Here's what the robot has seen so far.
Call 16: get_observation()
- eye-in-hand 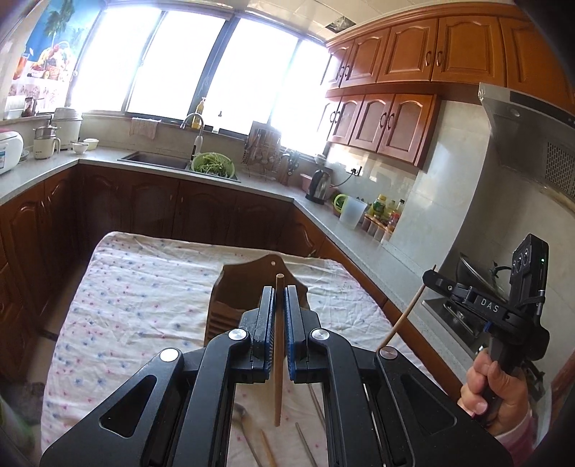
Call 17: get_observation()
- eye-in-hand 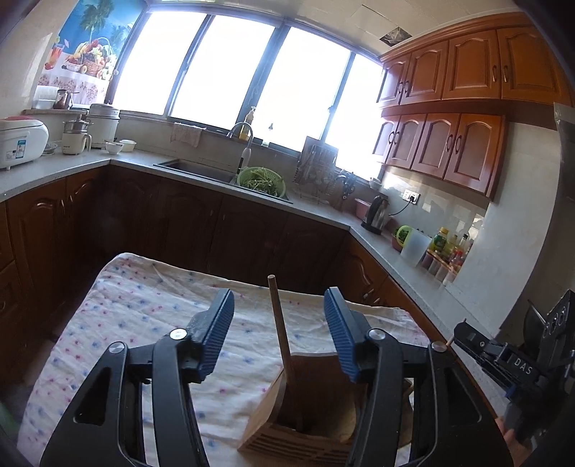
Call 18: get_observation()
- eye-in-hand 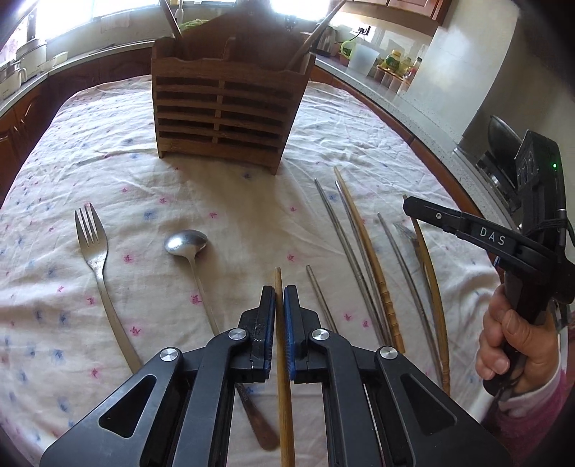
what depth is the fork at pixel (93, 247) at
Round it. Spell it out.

fourteen centimetres

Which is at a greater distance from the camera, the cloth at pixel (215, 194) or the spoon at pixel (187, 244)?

the cloth

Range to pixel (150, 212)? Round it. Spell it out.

seventeen centimetres

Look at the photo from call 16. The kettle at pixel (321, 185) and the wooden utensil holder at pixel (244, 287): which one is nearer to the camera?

the wooden utensil holder

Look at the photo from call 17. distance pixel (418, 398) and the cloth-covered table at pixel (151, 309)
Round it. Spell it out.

thirty-eight centimetres

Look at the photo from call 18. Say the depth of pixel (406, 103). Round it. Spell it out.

sixty-eight centimetres

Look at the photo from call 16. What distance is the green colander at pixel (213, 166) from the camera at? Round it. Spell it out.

one hundred forty-one centimetres

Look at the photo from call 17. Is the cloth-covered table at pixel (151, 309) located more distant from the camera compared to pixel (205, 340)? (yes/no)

yes

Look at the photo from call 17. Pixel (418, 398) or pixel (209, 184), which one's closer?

pixel (418, 398)

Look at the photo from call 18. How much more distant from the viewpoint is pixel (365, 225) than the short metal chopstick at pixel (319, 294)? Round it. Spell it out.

six centimetres

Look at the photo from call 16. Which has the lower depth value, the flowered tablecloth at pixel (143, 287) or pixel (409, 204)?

the flowered tablecloth at pixel (143, 287)

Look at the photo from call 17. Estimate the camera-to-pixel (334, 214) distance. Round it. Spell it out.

one hundred thirty-six centimetres

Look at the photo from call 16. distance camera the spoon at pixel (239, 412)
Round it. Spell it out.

twenty-four centimetres

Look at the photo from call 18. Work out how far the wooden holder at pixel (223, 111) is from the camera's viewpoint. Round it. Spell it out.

eighteen centimetres

